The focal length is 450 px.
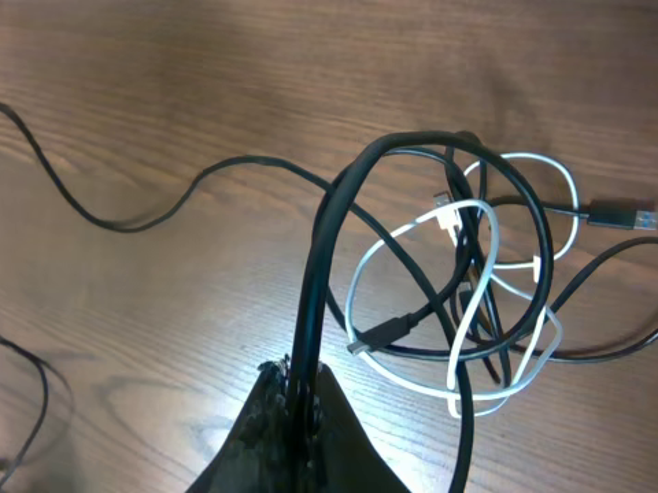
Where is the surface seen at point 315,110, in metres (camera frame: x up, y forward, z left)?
(0.118, 0.385, 0.012)

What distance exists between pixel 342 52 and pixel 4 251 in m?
0.416

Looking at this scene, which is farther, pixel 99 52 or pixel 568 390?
pixel 99 52

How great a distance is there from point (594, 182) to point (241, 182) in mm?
278

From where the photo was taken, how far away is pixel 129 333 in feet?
1.399

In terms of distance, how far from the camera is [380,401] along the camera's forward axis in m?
0.376

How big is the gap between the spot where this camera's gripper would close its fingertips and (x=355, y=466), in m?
0.040

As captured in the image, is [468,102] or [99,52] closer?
[468,102]

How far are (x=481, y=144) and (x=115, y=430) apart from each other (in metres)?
0.434

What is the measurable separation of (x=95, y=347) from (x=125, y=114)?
0.239 m

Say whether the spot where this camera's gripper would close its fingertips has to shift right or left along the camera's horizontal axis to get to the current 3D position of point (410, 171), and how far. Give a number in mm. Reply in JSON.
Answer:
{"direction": "right", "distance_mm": 75}

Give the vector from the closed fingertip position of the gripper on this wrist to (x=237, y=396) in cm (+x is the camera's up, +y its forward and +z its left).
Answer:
(-10.4, 30.9, 7.5)

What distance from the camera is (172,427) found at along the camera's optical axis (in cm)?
41.8

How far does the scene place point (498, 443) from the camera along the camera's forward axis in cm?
35.7

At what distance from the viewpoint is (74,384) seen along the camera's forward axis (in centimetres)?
44.2

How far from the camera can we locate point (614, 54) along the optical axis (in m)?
0.338

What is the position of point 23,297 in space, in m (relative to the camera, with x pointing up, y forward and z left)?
(-0.056, 0.454, 0.334)

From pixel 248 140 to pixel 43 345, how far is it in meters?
0.315

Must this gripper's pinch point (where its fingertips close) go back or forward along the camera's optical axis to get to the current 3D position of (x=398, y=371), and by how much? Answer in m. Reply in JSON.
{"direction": "forward", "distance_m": 0.278}

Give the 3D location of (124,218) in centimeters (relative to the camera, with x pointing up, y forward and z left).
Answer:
(2.8, 42.7, 20.5)

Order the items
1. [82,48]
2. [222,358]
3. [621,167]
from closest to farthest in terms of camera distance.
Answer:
1. [621,167]
2. [222,358]
3. [82,48]

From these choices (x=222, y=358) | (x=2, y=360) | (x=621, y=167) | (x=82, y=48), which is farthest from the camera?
(x=2, y=360)

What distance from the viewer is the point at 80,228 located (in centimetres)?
43.8

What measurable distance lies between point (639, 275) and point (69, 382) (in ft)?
1.705

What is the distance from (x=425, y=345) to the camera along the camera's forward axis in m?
0.368

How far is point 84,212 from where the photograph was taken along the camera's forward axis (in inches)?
17.13

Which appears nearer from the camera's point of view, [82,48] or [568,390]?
[568,390]
